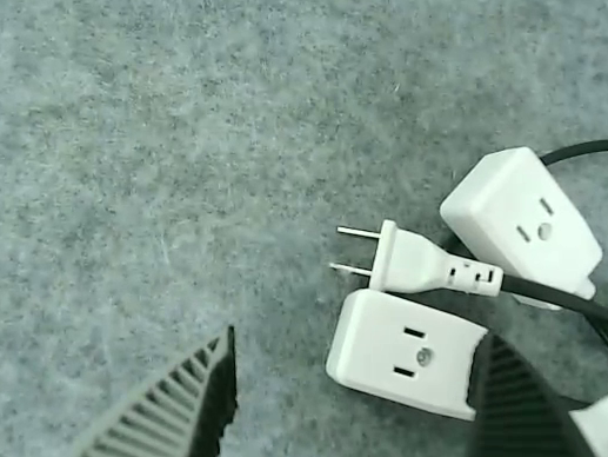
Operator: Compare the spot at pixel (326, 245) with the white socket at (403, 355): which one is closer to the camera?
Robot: white socket at (403, 355)
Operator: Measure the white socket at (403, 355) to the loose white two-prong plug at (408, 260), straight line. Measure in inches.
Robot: 1.1
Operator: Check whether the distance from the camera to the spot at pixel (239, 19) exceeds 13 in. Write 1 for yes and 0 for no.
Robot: 0
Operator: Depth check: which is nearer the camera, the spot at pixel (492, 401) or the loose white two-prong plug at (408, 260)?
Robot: spot at pixel (492, 401)
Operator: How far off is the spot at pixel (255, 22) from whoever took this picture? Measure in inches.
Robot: 7.8
